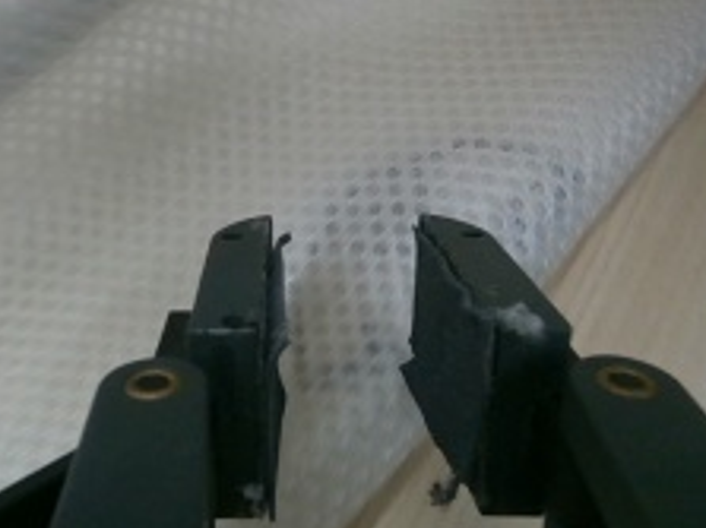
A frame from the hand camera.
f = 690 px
Looking at this photo, is the surface at [296, 238] or the surface at [584, 485] farther from where the picture was taken? Answer in a sentence.
From the camera's viewpoint, the farther of the surface at [296, 238] and the surface at [584, 485] is the surface at [296, 238].
How far is the surface at [140, 428] from where the picture was taken? Answer in a sentence.
From the lens, the surface at [140, 428] is about 6.0 centimeters away.
distance camera the surface at [52, 431]
Answer in a sentence.
From where the picture was taken, the surface at [52, 431] is about 10.3 centimeters away.
The surface at [315, 355] nearer to the lens than the surface at [254, 156]? True or false?
True
Can you tell how far the surface at [273, 159] is from the camera? Answer in a sentence.
Relative to the camera, the surface at [273, 159] sits at a depth of 13.5 centimeters.
How far apart are the surface at [315, 355] and the surface at [140, 428] in real space, point to point? Answer in a sentence.
Going straight from the surface at [315, 355] to the surface at [140, 428] covers 4.5 centimeters.
